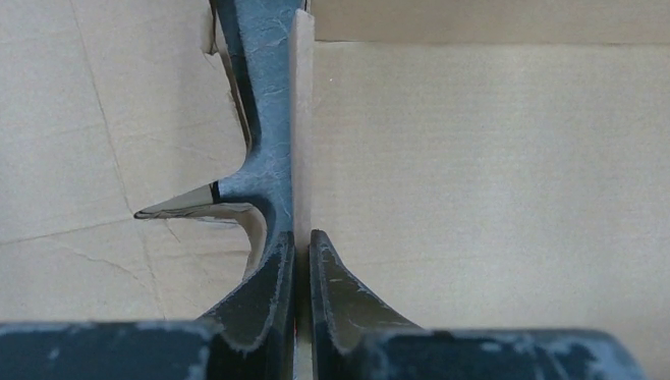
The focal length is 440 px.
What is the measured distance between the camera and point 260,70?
0.588 feet

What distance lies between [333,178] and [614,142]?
0.433 ft

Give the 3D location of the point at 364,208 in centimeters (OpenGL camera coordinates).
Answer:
(1.2, -0.8, -19.6)

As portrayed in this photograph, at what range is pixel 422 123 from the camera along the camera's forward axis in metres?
0.191

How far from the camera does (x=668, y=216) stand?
0.219 meters

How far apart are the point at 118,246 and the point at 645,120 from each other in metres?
0.246

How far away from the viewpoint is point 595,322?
0.736 ft

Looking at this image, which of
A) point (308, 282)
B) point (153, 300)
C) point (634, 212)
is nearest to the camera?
point (308, 282)

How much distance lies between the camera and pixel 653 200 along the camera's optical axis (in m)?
0.217

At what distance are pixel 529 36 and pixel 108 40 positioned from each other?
0.174 m

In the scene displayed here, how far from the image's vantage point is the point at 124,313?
195 mm

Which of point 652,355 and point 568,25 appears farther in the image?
point 652,355

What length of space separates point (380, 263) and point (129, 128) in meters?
0.125

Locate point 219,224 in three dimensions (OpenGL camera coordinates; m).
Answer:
(-0.052, -0.015, -0.194)

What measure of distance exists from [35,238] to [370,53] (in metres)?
0.166

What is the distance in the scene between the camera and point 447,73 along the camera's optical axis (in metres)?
0.188

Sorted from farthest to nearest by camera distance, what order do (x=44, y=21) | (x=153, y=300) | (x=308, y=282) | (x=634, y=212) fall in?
(x=634, y=212)
(x=153, y=300)
(x=44, y=21)
(x=308, y=282)

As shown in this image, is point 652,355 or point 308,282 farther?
point 652,355

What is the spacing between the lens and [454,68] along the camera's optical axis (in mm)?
188

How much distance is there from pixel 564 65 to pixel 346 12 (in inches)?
3.97

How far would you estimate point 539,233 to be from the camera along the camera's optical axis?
8.42 inches

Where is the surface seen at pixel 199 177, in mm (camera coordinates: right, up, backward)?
(-60, 5, -189)
